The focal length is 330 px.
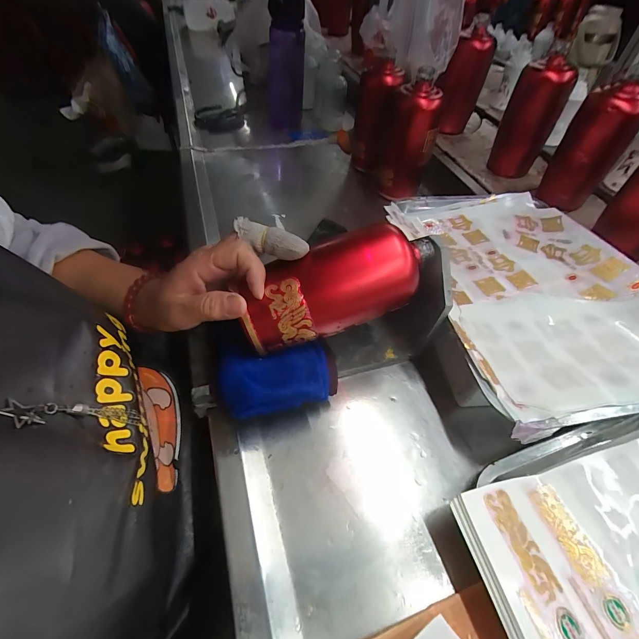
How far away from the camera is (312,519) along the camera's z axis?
275 millimetres

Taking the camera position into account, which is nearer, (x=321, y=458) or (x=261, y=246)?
(x=261, y=246)

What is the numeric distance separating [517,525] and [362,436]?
141 mm

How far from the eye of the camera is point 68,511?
0.163 m

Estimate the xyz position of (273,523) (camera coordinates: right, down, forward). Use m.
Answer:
(-0.038, 0.168, 0.268)

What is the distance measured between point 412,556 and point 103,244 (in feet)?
1.394

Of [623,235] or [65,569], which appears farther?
[623,235]

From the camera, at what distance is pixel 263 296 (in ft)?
0.876

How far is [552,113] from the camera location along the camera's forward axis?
53.8 cm

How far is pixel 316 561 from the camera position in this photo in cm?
25.6

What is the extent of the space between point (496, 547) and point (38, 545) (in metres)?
0.279

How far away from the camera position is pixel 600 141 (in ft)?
1.582

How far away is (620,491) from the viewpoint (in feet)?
0.962

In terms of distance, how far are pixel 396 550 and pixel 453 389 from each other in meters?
0.164

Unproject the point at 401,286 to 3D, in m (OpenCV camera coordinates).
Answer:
(0.076, -0.030, 0.303)

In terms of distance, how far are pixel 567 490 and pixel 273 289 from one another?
1.040 feet

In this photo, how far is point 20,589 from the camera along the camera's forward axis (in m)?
0.140

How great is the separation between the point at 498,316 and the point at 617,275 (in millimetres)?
185

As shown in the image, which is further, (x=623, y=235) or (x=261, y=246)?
(x=623, y=235)

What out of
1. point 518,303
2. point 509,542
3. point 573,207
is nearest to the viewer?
point 509,542

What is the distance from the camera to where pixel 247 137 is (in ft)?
2.495

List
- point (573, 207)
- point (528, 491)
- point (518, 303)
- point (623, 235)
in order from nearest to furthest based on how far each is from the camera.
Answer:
point (528, 491) < point (518, 303) < point (623, 235) < point (573, 207)

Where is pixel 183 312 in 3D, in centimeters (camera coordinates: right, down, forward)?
(-10.7, -0.5, 25.9)
